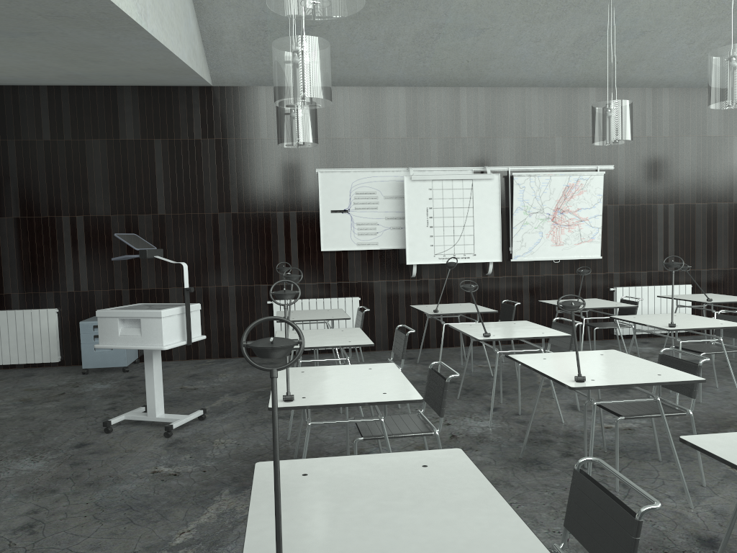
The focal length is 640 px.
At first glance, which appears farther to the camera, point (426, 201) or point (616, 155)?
point (616, 155)

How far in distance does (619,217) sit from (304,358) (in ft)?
14.5

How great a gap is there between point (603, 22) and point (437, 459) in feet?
20.5

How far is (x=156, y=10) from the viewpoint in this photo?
4.24 m

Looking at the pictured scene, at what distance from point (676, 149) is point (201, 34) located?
6.05 meters

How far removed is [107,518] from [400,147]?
566 cm

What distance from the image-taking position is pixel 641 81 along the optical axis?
808 centimetres

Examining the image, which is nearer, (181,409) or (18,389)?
(181,409)

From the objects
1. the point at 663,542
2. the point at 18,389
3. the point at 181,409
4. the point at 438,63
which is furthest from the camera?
the point at 438,63

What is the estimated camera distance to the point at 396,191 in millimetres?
7842

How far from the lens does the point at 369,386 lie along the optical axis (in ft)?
10.4

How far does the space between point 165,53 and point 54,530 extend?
3.41 metres

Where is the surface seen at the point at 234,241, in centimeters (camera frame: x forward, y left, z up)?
(765, 161, 42)

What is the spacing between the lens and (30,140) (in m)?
7.31

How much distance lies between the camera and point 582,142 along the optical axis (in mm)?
8166

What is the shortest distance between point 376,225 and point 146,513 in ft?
16.5

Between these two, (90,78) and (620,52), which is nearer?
(90,78)

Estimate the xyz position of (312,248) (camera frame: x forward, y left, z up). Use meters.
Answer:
(7.77, 0.69, 0.34)

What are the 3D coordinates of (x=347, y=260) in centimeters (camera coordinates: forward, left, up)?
(784, 25, 20)

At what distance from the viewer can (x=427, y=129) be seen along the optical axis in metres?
7.91

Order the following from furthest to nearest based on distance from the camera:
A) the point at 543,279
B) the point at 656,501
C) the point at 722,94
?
the point at 543,279, the point at 722,94, the point at 656,501

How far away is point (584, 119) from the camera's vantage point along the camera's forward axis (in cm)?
816

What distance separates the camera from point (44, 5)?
3167mm
